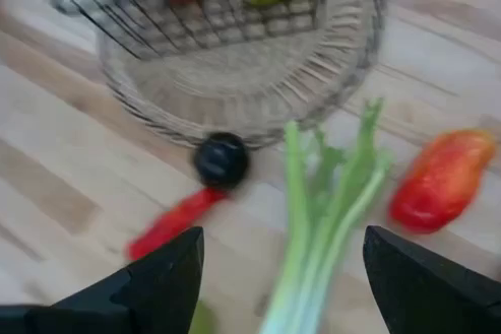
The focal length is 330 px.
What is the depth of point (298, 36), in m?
0.410
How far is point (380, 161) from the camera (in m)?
0.334
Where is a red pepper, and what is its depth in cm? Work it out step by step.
Pixel: (435, 194)
Edges: (413, 230), (474, 129)
Size in the image = √((474 − 413)² + (230 − 129)²) = 118 px
Real size ≈ 11.0 cm
Depth = focal length × real size / size in the image = 330 × 11.0 / 118 = 30.8 cm
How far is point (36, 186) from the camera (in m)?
0.436
